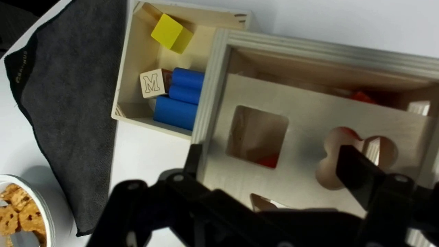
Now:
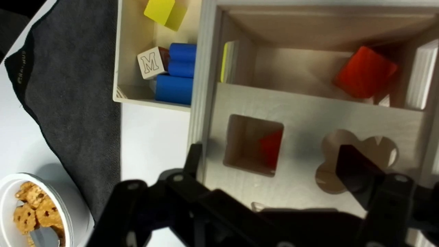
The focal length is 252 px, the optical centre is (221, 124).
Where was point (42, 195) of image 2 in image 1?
[27, 198]
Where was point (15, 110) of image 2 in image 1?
[9, 108]
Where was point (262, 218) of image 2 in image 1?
on the gripper
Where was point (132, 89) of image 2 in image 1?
[131, 107]
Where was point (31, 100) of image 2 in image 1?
[26, 101]
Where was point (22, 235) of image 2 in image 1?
[2, 236]
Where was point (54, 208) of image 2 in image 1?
[38, 213]
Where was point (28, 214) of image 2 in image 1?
[11, 216]
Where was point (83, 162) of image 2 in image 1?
[73, 169]
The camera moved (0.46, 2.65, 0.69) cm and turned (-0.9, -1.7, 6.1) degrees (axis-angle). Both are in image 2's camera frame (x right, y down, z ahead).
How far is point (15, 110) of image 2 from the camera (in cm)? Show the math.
In image 1: (9, 108)
Lens distortion: small
Without the rotation = (9, 108) rotated by (0.9, 1.7, -6.1) degrees = (21, 126)
Parallax in y = 126 - 110 = 16 px
Pixels from centre = 126 - 124 = 2 px
Depth = (focal length * move down - pixels from centre * move ahead) / parallax = (252 * 2.65 - 2 * 0.69) / 16 = (667.8 - 1.38) / 16 = 666.42 / 16 = 41.7 cm
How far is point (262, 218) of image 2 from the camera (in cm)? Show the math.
In image 1: it moves with the camera, so can't triangulate
Estimated depth ~ 8.1 cm
